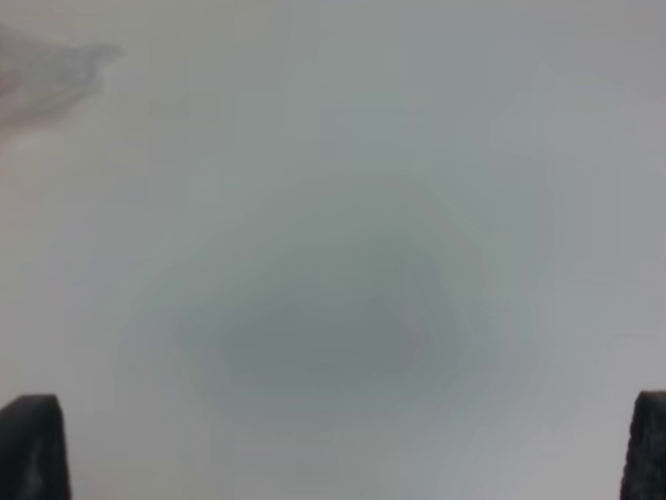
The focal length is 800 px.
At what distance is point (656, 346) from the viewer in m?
0.426

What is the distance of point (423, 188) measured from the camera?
1.600ft

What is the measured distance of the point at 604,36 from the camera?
0.606 m

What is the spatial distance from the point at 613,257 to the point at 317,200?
0.173 m

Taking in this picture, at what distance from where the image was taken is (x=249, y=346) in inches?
15.98

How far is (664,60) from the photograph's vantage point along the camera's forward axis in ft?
1.937

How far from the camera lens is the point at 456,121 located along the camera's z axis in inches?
20.86

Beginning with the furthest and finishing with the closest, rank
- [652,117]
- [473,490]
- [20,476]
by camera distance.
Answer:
[652,117] → [473,490] → [20,476]

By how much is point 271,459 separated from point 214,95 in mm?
264

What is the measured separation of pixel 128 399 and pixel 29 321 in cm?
7.0

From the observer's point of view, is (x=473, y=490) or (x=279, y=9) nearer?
(x=473, y=490)

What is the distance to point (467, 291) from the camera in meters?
0.438

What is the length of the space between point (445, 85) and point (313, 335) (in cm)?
23.0

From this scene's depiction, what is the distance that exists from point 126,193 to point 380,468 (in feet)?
0.721

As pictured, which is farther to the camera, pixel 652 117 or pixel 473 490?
pixel 652 117

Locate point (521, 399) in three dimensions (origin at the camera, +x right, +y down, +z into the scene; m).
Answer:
(0.092, 0.073, 0.395)

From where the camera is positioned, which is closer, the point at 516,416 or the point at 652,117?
the point at 516,416

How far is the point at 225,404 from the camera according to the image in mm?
386

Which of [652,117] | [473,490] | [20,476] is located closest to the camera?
[20,476]

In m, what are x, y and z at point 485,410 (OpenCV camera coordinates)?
(0.073, 0.077, 0.388)

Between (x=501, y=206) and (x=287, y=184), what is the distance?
129 millimetres

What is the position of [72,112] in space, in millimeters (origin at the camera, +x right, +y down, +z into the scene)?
(-168, -88, 514)

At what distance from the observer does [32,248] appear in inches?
17.26
